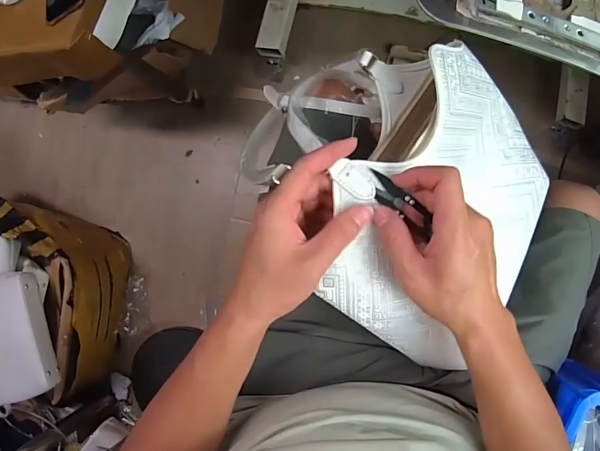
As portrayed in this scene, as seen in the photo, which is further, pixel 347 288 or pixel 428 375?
pixel 428 375

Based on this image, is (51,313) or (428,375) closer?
(428,375)

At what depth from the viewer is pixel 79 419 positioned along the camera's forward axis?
102.3 centimetres

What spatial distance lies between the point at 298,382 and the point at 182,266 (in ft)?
2.634

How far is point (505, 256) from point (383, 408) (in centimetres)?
22.4

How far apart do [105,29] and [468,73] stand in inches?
21.26

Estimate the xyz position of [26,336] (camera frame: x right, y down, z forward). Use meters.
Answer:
(-0.635, 0.242, 0.807)

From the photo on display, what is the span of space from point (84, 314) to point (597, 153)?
52.65 inches

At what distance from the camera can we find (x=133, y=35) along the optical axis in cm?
79.2

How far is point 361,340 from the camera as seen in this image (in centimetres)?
45.0

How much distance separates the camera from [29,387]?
2.653ft

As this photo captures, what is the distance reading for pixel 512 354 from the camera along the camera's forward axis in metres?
0.314

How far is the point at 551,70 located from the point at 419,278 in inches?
35.83

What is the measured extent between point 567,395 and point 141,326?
104.4 centimetres

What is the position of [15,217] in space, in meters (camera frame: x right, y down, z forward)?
(-0.730, -0.032, 0.911)

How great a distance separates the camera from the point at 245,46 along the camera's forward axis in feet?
3.475

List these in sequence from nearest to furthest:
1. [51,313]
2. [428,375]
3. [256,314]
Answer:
1. [256,314]
2. [428,375]
3. [51,313]

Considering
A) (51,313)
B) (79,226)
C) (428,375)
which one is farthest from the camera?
(79,226)

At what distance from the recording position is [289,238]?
0.323 metres

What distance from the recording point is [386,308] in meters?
0.370

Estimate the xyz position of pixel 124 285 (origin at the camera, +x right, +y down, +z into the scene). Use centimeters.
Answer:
(-50.6, 16.6, 113.9)

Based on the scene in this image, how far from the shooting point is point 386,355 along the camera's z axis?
0.445 meters
